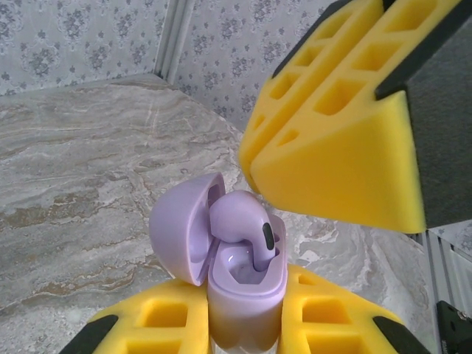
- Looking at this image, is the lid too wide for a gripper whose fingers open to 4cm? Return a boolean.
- false
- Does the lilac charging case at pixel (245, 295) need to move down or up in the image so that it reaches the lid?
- up
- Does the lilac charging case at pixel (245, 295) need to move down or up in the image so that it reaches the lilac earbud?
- up
